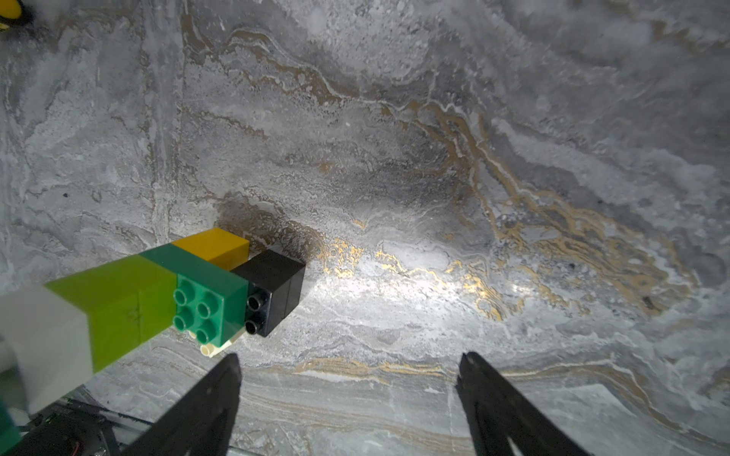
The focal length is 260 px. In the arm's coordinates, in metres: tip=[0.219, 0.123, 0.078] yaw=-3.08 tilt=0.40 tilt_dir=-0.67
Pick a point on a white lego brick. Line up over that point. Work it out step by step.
White lego brick: at (54, 369)
Where the gripper would land: (390, 286)
Offset right in the picture ≈ -0.105 m
Offset up in the picture ≈ -0.001 m
Picture right, in the arm's axes = (cos(yaw), sin(yaw)) = (cos(-3.08), sin(-3.08)) = (-0.998, -0.062)
Picture up, in the arm's axes = (-sin(yaw), cos(yaw)) = (0.062, -0.998)
Move = offset right × picture right + offset up × picture up = -0.105 × (-0.998, -0.062) + (-0.001) × (0.062, -0.998) = (0.105, 0.008) m
New position = tip + move = (0.219, 0.123) + (0.105, 0.008) = (0.324, 0.131) m
Length of the move = √(0.105² + 0.008²) = 0.105 m
Already lined up (within 0.02 m)? 0.105 ≥ 0.02, so no
